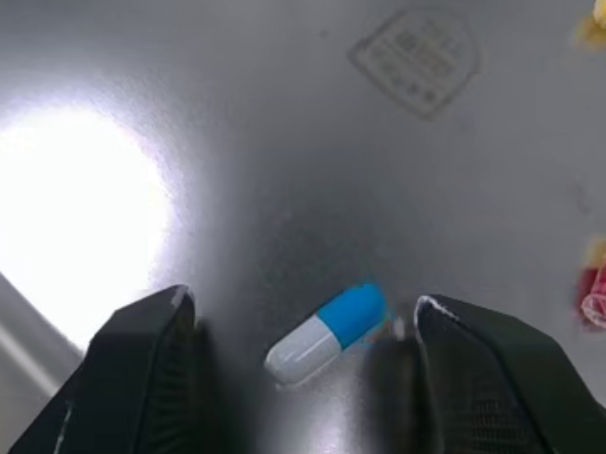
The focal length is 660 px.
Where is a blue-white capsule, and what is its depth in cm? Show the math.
Pixel: (354, 311)
Opposite edges: (272, 374), (381, 292)
Size in pixels = sqrt((381 - 272)**2 + (374 - 292)**2) = 136 px
Real size ~ 2.2 cm
Distance = focal length * real size / size in pixels = 660 * 2.2 / 136 = 10.7 cm
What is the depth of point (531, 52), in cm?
13.1
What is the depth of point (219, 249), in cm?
11.4
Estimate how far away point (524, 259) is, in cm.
11.7
